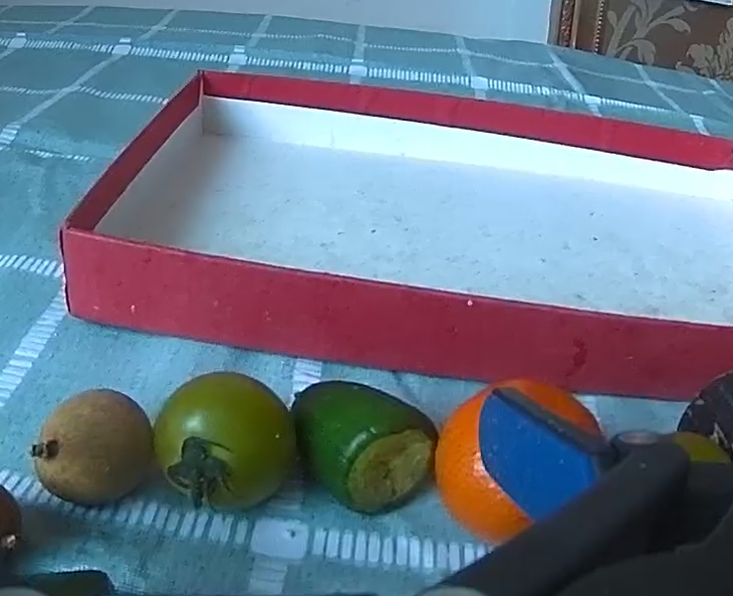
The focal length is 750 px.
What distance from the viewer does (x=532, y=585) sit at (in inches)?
2.80

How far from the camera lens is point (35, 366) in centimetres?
21.9

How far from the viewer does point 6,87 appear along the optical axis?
0.436m

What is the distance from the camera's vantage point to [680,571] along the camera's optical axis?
0.069 metres

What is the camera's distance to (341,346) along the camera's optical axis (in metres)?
0.234

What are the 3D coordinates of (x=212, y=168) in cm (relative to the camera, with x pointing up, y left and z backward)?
(6.2, 7.4, -35.0)

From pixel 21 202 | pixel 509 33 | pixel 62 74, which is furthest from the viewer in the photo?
pixel 509 33

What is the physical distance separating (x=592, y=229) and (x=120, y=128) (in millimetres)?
257

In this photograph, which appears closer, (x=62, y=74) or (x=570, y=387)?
(x=570, y=387)

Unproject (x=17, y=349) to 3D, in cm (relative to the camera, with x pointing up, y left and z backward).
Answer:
(-1.9, 11.2, -22.4)

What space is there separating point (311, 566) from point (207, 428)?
4.2 centimetres

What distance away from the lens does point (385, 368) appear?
0.783ft

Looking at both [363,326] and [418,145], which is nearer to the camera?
[363,326]

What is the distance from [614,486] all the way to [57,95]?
0.431m

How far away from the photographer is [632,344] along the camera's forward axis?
225mm

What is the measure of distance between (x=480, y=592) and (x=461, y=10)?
944 millimetres

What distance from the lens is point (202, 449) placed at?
167 mm

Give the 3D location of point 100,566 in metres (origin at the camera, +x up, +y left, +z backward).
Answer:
(-0.065, 0.060, -0.161)

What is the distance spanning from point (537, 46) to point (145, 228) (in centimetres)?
51.7

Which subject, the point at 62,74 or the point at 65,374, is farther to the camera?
the point at 62,74

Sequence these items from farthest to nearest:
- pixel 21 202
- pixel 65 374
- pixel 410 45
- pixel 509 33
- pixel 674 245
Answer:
pixel 509 33, pixel 410 45, pixel 674 245, pixel 21 202, pixel 65 374

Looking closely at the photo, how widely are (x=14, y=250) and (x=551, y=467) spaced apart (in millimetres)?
232

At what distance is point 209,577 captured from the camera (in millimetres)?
164
